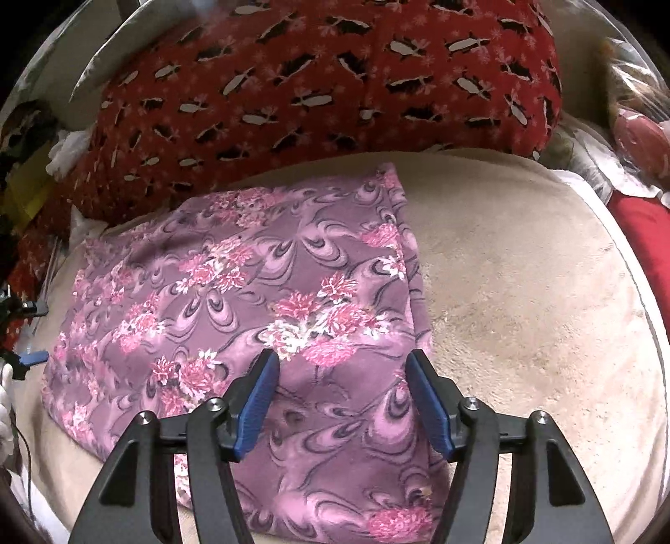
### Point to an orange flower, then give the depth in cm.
no orange flower in view

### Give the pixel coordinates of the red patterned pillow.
<327, 71>

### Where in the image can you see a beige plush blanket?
<524, 293>

